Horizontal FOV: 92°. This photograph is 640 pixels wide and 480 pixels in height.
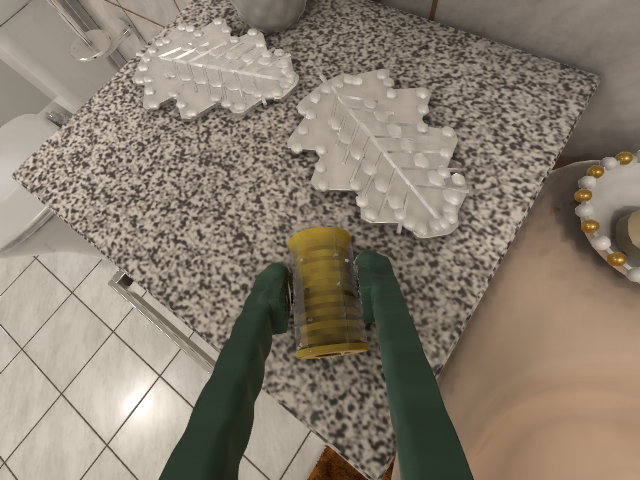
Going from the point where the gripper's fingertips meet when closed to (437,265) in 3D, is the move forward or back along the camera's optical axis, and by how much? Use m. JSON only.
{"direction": "forward", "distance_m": 0.021}

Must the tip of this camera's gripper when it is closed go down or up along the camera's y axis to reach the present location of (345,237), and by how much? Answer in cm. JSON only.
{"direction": "up", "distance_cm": 2.3}

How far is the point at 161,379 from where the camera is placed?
107.9 cm

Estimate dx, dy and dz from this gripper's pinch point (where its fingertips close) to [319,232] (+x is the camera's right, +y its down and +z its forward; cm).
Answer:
(-0.3, -2.6, -1.0)

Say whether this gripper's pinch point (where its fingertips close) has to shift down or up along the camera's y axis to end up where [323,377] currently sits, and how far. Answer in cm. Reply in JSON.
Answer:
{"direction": "down", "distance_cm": 5.7}

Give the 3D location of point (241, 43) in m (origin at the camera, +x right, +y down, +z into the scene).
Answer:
(-0.069, -0.174, 0.275)

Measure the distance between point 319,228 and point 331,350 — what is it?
2.38 inches

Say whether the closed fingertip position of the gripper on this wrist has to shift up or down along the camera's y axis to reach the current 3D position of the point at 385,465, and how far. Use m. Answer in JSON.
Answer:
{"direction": "down", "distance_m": 0.095}

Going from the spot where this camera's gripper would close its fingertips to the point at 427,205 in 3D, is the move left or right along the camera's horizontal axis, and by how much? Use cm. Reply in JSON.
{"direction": "right", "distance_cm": 6.7}

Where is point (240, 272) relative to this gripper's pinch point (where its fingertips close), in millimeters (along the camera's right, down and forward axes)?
(-55, 0, 35)

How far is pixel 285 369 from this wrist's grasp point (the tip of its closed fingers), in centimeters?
6.0

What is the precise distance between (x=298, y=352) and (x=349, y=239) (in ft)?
0.21

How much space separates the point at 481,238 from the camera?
0.641 feet

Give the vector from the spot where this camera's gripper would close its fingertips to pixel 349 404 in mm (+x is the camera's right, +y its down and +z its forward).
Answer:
(14, 70, 1)

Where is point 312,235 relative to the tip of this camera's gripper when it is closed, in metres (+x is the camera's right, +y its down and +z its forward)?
(-0.006, -0.024, -0.010)

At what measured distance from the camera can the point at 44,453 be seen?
1043mm

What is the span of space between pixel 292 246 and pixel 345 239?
0.03 m

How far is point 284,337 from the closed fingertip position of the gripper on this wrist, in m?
0.05

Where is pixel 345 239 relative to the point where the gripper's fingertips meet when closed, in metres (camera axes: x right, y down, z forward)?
(0.012, -0.022, -0.003)

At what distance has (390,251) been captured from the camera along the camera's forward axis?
0.20m
